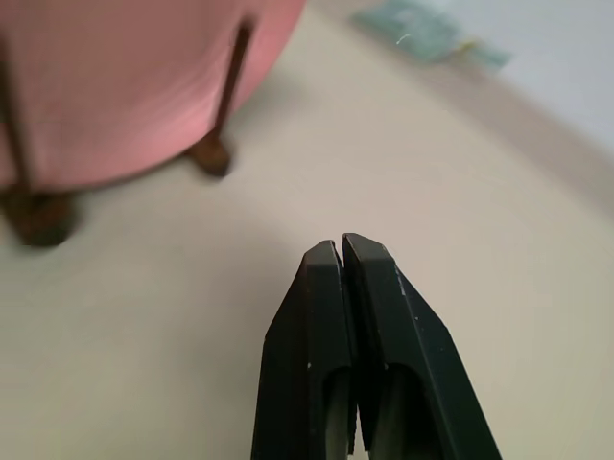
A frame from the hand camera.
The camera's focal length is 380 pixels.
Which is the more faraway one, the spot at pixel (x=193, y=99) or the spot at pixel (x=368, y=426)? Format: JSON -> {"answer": "spot at pixel (x=193, y=99)"}
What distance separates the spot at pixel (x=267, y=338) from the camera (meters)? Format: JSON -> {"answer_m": 0.066}
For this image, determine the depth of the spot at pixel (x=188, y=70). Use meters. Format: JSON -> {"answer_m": 0.192}
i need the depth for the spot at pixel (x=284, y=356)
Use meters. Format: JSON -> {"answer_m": 0.062}
